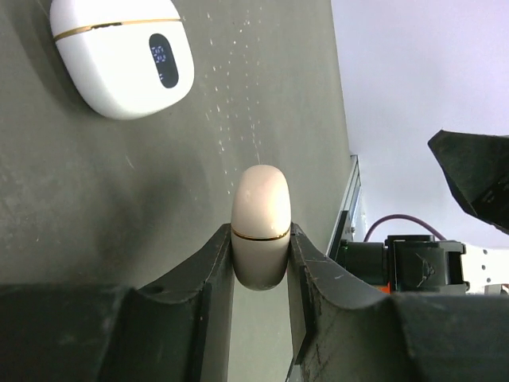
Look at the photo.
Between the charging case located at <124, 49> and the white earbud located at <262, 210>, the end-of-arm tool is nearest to the white earbud.
